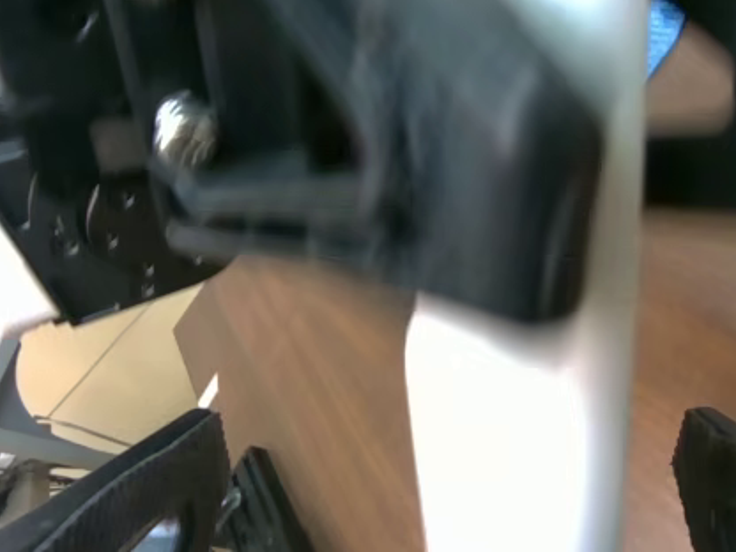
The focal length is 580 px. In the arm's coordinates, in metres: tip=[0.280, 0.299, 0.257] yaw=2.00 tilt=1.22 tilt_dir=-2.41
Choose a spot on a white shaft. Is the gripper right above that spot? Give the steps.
White shaft: at (506, 393)
Going straight down, the gripper lands: right of the image
Gap right in the image ≈ 0.028 m (measured parallel to the ground, though from here the point appears left of the landing spot)
Gap up in the image ≈ -0.009 m
Image right, in the arm's axes = (cos(yaw), sin(yaw)) = (cos(2.00), sin(2.00)) = (-0.416, 0.909)
Image up, in the arm's axes = (-sin(yaw), cos(yaw)) = (-0.909, -0.416)
Move = gap right · image right + gap up · image up = 0.028 · (-0.416, 0.909) + (-0.009) · (-0.909, -0.416) = (-0.003, 0.029) m
Goal = tip + move = (0.280, 0.299) + (-0.003, 0.029) = (0.277, 0.328) m
Length of the move = √((-0.003)² + 0.029²) = 0.029 m
Lined up (within 0.02 m)? 0.029 ≥ 0.02, so no
